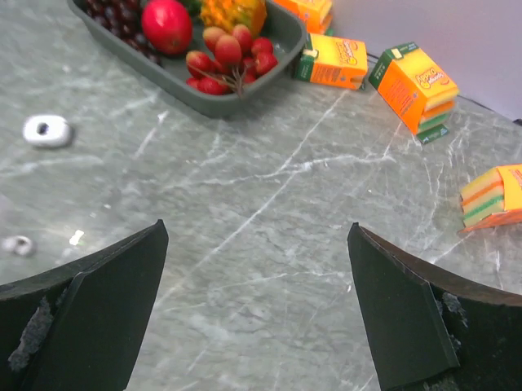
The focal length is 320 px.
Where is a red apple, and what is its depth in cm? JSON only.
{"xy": [165, 19], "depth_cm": 48.6}
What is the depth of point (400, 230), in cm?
46.0
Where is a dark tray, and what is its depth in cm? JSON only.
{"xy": [285, 30], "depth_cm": 55.1}
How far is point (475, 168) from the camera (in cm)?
53.6
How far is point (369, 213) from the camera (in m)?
0.465
